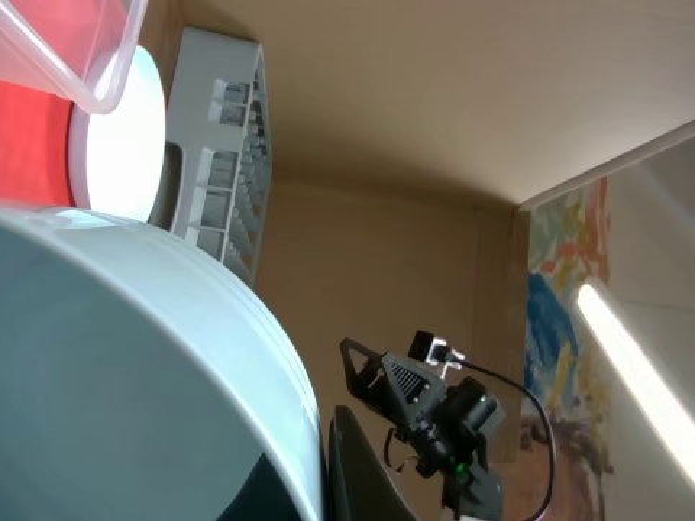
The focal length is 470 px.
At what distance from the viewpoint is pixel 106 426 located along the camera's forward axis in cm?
13.2

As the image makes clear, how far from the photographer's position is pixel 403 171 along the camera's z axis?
3.285 feet

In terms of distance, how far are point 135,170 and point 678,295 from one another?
2.984 m

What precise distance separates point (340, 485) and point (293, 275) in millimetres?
1050

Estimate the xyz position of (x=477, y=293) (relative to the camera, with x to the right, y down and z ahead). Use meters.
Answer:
(0.310, 0.079, 1.150)

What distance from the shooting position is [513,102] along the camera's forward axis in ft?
2.308

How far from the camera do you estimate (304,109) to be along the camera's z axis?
783 mm

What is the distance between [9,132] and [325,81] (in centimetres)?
49.7

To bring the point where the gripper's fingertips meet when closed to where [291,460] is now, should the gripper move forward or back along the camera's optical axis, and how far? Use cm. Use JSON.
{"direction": "back", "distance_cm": 2.8}

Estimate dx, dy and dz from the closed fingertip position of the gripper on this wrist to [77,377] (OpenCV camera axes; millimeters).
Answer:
(-70, -1, 33)

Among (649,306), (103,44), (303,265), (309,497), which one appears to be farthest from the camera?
(649,306)

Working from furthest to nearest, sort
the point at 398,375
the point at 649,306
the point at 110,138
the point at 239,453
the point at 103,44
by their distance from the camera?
the point at 649,306 > the point at 398,375 > the point at 110,138 > the point at 103,44 > the point at 239,453

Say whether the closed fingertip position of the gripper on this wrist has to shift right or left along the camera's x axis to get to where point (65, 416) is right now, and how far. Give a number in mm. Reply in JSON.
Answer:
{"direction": "left", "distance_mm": 75}

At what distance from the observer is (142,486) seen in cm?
13.4

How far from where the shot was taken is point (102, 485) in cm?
13.1

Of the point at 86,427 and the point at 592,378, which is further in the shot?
the point at 592,378

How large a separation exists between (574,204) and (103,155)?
284.8 centimetres

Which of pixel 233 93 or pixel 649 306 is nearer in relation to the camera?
pixel 233 93

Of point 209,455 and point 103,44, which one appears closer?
point 209,455

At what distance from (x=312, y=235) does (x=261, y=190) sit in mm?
175

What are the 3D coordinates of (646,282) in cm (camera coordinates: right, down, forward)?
(170.1, 12.8, 274.9)

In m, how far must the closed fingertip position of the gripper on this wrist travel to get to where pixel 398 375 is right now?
0.492

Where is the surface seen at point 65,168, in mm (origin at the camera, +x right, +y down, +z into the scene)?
(-218, -71, 351)

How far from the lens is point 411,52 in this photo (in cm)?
61.6

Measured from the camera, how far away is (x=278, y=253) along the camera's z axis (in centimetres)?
110.5

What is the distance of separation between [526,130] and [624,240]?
2393 mm

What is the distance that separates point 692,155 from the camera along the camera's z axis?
8.872 ft
